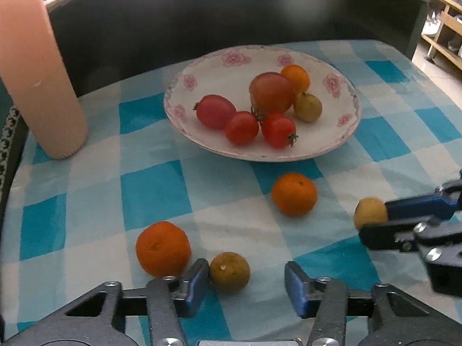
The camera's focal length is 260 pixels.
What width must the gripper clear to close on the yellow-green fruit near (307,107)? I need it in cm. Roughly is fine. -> The yellow-green fruit near (307,107) has a width of 3 centimeters.
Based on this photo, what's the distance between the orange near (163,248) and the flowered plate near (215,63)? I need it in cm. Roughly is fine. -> The real-world distance between the orange near (163,248) and the flowered plate near (215,63) is approximately 21 centimeters.
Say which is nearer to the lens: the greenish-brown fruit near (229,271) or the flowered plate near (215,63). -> The greenish-brown fruit near (229,271) and the flowered plate near (215,63) differ in depth, and the closer of them is the greenish-brown fruit.
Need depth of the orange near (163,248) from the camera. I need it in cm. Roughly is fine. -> The orange near (163,248) lies at roughly 15 centimeters from the camera.
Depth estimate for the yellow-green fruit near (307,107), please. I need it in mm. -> The range from the camera to the yellow-green fruit near (307,107) is 214 millimeters.
